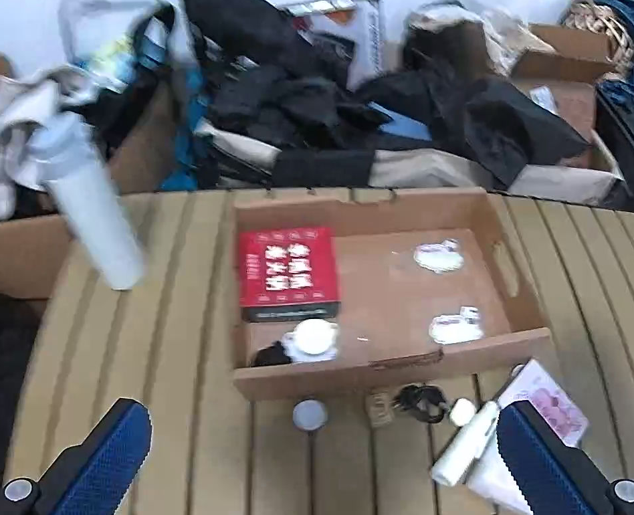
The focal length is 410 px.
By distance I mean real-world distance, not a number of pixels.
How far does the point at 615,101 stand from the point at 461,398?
878 millimetres

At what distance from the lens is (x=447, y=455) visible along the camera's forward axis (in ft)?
1.092

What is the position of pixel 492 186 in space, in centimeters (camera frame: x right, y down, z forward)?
(26.9, -11.3, 58.9)

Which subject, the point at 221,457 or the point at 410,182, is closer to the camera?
the point at 221,457

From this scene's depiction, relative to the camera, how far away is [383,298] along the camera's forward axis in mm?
466

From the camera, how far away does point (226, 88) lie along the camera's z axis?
63.7 centimetres

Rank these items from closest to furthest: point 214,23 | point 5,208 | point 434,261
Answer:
point 434,261, point 5,208, point 214,23

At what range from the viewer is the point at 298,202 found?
0.471 m

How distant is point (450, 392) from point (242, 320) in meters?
0.232

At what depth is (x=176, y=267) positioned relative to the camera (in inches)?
19.67

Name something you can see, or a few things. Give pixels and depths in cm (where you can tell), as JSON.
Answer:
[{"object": "round cap", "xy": [308, 415], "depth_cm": 37.7}, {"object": "white bottle", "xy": [464, 442], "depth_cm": 33.8}, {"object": "white lid", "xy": [313, 340], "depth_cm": 41.7}, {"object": "cable", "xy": [418, 396]}]

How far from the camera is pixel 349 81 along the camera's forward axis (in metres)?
0.898

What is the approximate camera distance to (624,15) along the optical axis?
655 millimetres

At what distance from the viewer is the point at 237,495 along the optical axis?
33.1 cm

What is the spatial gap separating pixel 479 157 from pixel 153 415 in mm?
550

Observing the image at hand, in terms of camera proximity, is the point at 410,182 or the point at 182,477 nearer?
the point at 182,477

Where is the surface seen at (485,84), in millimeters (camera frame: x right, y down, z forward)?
(253, -266, 551)

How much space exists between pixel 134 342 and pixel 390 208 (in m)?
0.342
